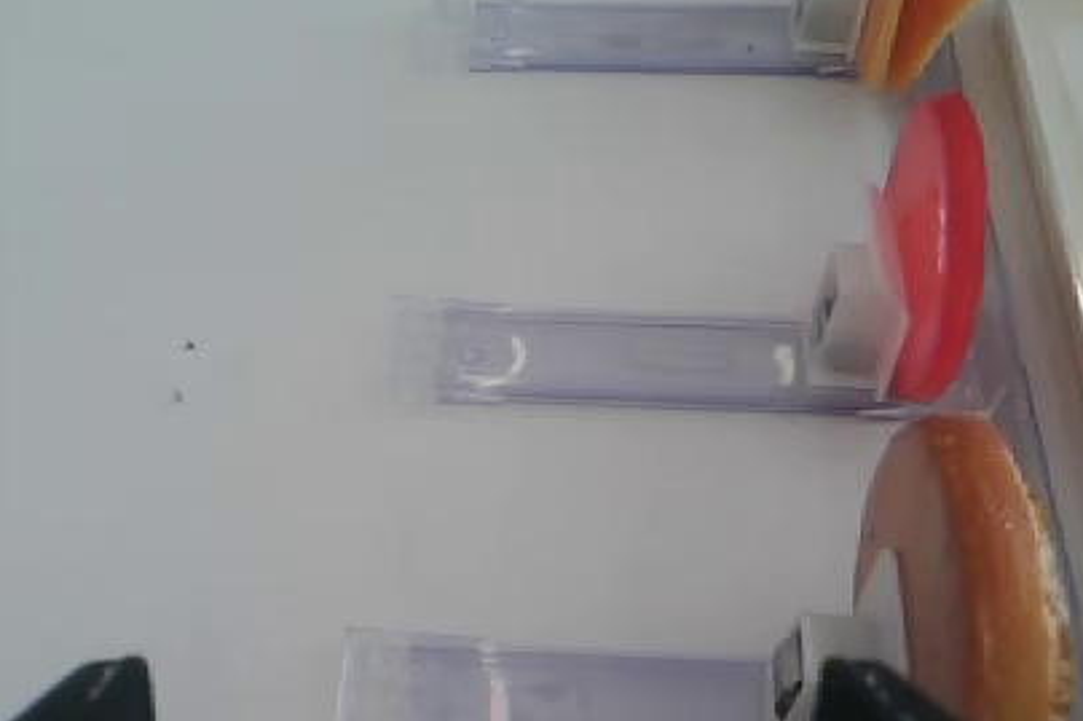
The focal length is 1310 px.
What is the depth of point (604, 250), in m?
0.423
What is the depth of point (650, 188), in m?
0.439
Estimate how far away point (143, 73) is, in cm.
48.1
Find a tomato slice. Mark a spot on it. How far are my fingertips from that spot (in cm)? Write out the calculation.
Where the fingertips would meet: at (483, 712), depth ≈ 12.1 cm
Tomato slice: at (936, 183), depth ≈ 33.2 cm
Ahead = object depth - fingertip depth = 33.2 - 12.1 = 21.1 cm
Right of the fingertips ≈ 11.6 cm
Down from the fingertips ≈ -8.5 cm
Straight-line distance = √(ahead² + right² + down²) = √(21.1² + 11.6² + (-8.5)²) = 25.5 cm
